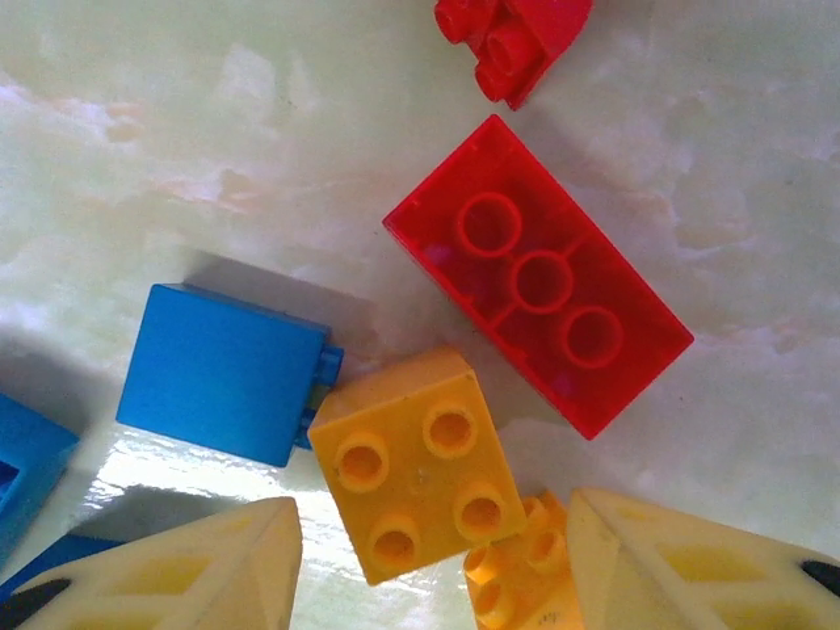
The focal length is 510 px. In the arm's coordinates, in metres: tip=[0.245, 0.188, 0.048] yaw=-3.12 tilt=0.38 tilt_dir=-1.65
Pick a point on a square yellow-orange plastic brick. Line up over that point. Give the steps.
Square yellow-orange plastic brick: pixel (410, 479)
Going straight down, the gripper lands at: (433, 516)
Error right in the picture: about -0.005 m
Error up in the picture: about 0.008 m
Picture right, in the arm's axes = (cos(yaw), sin(yaw)) = (cos(-3.12), sin(-3.12)) = (-1.000, -0.022)
Picture up, in the arm's axes = (-sin(yaw), cos(yaw)) = (0.022, -1.000)
Move = error right * picture right + error up * picture up = -0.005 * (-1.000, -0.022) + 0.008 * (0.022, -1.000) = (0.005, -0.008) m
Goal = tip + move = (0.245, 0.188) + (0.005, -0.008) = (0.250, 0.180) m
Distance to move = sqrt(0.005^2 + (-0.008)^2) = 0.009 m
Lined up already (within 0.02 m)? 0.009 < 0.02, so yes
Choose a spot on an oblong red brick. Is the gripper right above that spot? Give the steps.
Oblong red brick: pixel (540, 309)
Going straight down, the gripper lands at: (433, 516)
Error right in the picture: about 0.024 m
Error up in the picture: about 0.036 m
Picture right, in the arm's axes = (cos(yaw), sin(yaw)) = (cos(-3.12), sin(-3.12)) = (-1.000, -0.022)
Picture up, in the arm's axes = (-sin(yaw), cos(yaw)) = (0.022, -1.000)
Move = error right * picture right + error up * picture up = 0.024 * (-1.000, -0.022) + 0.036 * (0.022, -1.000) = (-0.023, -0.037) m
Goal = tip + move = (0.245, 0.188) + (-0.023, -0.037) = (0.222, 0.151) m
Distance to move = sqrt((-0.023)^2 + (-0.037)^2) = 0.044 m
Lined up (within 0.02 m)? 0.044 >= 0.02, so no
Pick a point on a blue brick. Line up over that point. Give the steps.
Blue brick: pixel (231, 374)
Going straight down, the gripper lands at: (433, 516)
Error right in the picture: about -0.043 m
Error up in the picture: about 0.024 m
Picture right, in the arm's axes = (cos(yaw), sin(yaw)) = (cos(-3.12), sin(-3.12)) = (-1.000, -0.022)
Picture up, in the arm's axes = (-sin(yaw), cos(yaw)) = (0.022, -1.000)
Move = error right * picture right + error up * picture up = -0.043 * (-1.000, -0.022) + 0.024 * (0.022, -1.000) = (0.044, -0.023) m
Goal = tip + move = (0.245, 0.188) + (0.044, -0.023) = (0.289, 0.165) m
Distance to move = sqrt(0.044^2 + (-0.023)^2) = 0.050 m
Lined up already (within 0.02 m)? 0.050 >= 0.02, so no
